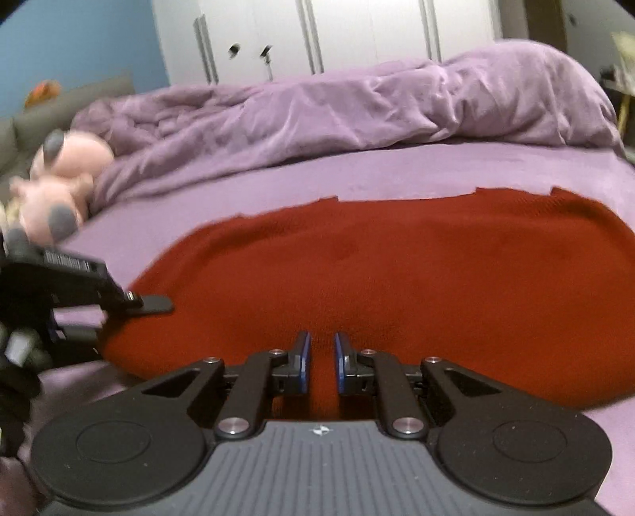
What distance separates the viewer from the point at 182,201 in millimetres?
511

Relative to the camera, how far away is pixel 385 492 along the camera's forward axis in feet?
0.125

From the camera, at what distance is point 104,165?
634 mm

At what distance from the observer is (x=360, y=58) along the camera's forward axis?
1.598m

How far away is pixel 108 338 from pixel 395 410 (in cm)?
22.9

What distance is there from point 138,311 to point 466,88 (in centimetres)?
61.0

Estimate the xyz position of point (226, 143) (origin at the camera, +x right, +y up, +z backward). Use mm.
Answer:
(-206, 273, -583)

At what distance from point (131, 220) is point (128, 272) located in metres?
0.242

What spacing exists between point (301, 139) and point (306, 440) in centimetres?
54.8

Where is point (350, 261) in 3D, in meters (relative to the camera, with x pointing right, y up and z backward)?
(0.022, 0.005, -0.213)

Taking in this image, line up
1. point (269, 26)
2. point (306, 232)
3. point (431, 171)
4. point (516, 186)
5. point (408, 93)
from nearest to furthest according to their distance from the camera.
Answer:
point (306, 232)
point (516, 186)
point (431, 171)
point (408, 93)
point (269, 26)

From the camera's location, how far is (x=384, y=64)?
96.0cm

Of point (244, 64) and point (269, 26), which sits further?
point (244, 64)

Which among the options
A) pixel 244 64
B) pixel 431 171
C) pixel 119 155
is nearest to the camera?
pixel 431 171

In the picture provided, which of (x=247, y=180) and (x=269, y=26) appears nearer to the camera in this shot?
(x=247, y=180)

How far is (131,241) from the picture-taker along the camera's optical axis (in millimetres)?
417

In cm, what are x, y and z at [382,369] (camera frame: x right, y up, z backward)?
(1.9, -3.1, -8.4)

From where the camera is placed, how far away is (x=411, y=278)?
0.602 feet

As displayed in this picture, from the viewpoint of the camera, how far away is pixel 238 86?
29.66 inches

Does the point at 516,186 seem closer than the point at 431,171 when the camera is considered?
Yes

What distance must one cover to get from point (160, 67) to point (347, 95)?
85.53 inches

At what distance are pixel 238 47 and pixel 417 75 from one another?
6.032 feet

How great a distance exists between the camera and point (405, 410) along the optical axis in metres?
0.061
